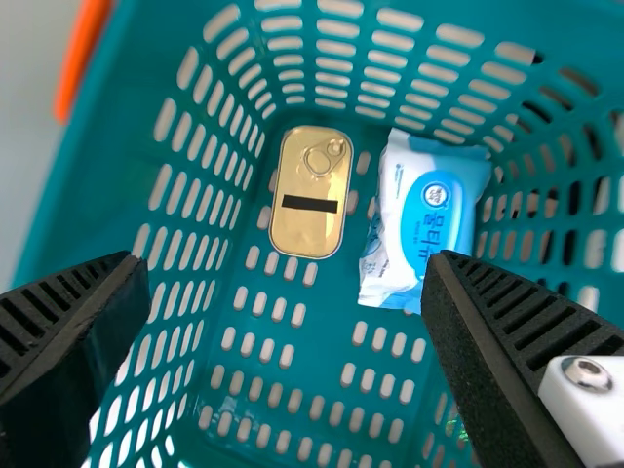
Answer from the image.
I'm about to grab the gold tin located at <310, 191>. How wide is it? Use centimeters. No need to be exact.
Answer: The gold tin located at <310, 191>: about 6 cm.
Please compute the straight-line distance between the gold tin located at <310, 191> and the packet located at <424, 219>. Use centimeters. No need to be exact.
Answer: About 9 cm, straight-line.
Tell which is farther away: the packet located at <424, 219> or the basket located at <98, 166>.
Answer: The packet sits farther back.
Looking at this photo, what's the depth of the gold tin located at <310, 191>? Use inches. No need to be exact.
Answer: The depth is 12 in.
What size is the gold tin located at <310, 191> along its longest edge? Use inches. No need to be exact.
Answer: Approximately 4 in.
